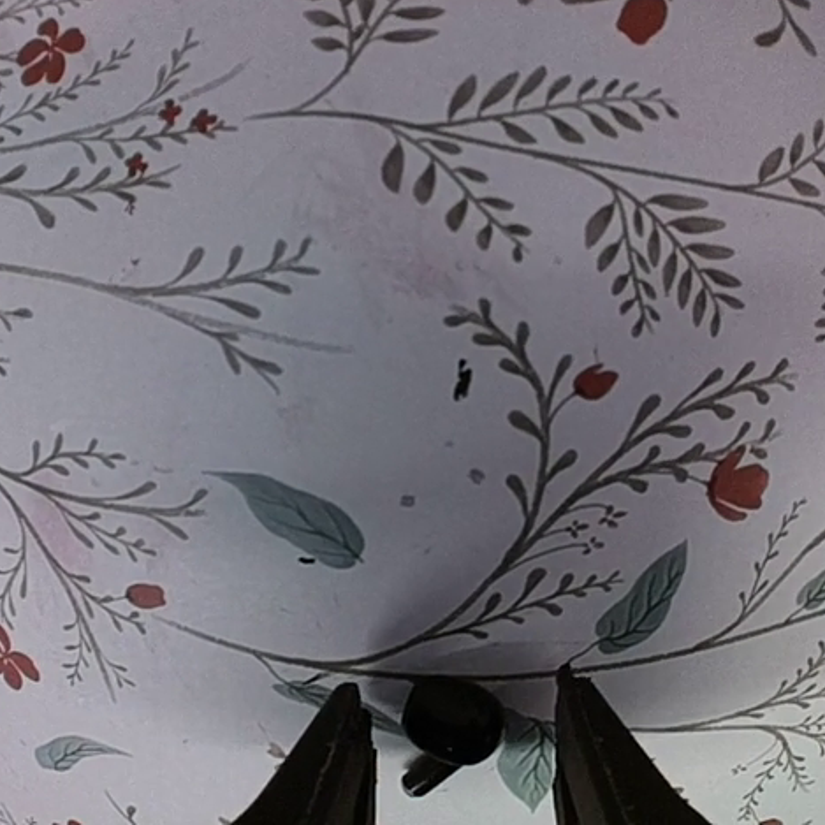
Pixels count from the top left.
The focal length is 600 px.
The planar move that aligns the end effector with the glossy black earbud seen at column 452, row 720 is 0.2 cm to the left and 0.4 cm down.
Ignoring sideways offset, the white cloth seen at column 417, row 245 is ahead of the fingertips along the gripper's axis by 2.5 cm.
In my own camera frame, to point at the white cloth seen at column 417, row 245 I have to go up.
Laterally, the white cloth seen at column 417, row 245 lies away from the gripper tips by 0.7 cm to the left.
